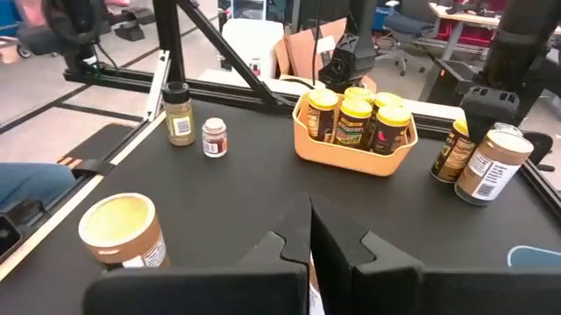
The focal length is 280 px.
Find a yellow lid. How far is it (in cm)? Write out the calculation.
Location: (355, 108)
Edge pixels: (342, 105), (371, 111)
Span in pixels = √((371 − 342)² + (111 − 105)²) = 30 px
Actual span ≈ 4.8 cm
Depth = focal length × actual span ÷ span in pixels = 280 × 4.8 ÷ 30 = 44.8 cm
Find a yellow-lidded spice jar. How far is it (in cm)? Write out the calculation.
Location: (322, 99)
Edge pixels: (307, 114), (333, 116)
Span in pixels = √((333 − 307)² + (116 − 114)²) = 26 px
Actual span ≈ 4.6 cm
Depth = focal length × actual span ÷ span in pixels = 280 × 4.6 ÷ 26 = 49.5 cm
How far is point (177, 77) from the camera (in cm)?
61.4
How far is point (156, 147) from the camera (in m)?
0.50
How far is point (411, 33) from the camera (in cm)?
317.0
